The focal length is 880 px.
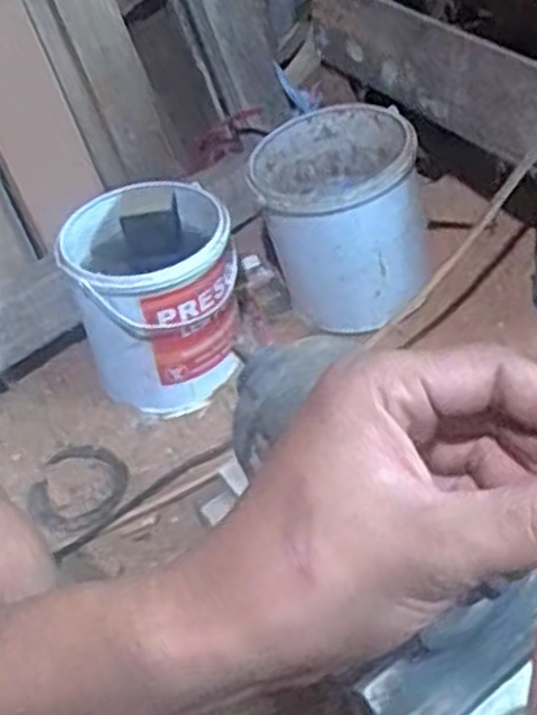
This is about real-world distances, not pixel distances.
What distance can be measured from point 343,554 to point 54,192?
0.959 meters

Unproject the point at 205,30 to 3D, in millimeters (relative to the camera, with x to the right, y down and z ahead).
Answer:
(-85, -438, 1150)

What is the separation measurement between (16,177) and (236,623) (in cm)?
94.6

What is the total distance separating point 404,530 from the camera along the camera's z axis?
0.785 feet

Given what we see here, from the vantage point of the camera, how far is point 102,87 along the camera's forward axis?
1106 millimetres

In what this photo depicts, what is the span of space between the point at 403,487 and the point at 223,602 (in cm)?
5.9

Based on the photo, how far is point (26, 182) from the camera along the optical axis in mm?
1107

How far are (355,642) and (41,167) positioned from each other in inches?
38.18

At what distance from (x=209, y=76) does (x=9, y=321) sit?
47.2cm

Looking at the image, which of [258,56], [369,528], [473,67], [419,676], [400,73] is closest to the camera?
[369,528]

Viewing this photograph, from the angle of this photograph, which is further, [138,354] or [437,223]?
[437,223]

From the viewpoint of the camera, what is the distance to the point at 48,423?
1.005m

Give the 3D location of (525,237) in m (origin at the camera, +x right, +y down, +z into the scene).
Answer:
(0.278, -0.131, 0.957)

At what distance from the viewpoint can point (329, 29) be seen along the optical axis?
1.076 meters

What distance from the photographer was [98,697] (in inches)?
10.40

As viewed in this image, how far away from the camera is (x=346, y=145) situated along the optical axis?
103.4 cm

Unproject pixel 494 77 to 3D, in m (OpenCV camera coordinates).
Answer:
(0.224, -0.278, 0.863)

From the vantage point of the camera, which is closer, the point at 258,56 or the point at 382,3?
the point at 382,3

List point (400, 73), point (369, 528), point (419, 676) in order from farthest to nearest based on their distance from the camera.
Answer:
point (400, 73) > point (419, 676) > point (369, 528)

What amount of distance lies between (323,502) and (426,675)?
0.448 m

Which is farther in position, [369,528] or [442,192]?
[442,192]

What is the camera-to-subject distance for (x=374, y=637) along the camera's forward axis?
0.245 meters

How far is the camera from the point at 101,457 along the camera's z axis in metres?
0.959
